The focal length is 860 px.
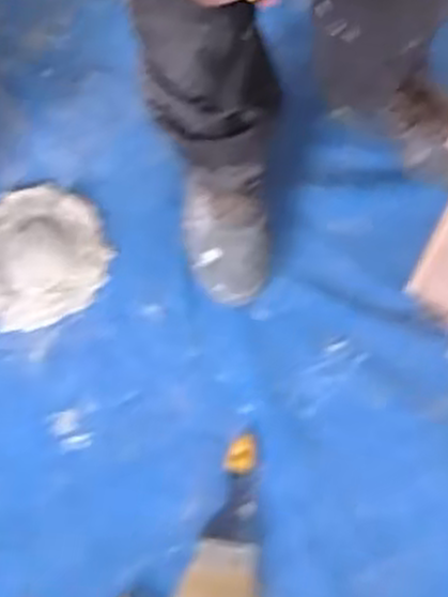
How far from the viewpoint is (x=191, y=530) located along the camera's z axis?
41.84 inches

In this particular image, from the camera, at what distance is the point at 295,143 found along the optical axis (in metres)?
1.169

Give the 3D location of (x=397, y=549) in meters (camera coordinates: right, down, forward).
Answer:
(0.214, 0.310, 1.056)

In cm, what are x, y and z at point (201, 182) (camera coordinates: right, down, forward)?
(-2.9, -15.1, 112.2)

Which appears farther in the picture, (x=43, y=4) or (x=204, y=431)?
(x=43, y=4)

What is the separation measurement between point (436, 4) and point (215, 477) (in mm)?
610

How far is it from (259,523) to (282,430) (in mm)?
118

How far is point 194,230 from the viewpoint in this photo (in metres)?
1.131

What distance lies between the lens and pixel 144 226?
117.7 cm

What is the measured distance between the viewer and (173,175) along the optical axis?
1.178 meters

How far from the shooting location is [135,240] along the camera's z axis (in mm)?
1176

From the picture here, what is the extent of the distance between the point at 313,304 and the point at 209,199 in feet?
0.635

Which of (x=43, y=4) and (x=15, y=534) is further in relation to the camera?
(x=43, y=4)

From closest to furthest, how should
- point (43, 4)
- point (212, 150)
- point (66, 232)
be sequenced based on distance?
point (212, 150) → point (66, 232) → point (43, 4)

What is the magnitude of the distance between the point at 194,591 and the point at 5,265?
49.4 cm

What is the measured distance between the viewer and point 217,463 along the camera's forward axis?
1.085 meters

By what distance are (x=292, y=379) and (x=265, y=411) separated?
0.054 metres

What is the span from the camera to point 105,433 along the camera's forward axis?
1.121 m

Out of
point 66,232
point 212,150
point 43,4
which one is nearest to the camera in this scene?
point 212,150

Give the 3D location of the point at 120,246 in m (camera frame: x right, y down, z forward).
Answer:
(-0.141, -0.071, 1.179)

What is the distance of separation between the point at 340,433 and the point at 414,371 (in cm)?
12.6

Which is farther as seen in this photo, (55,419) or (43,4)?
(43,4)

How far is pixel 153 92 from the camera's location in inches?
41.46
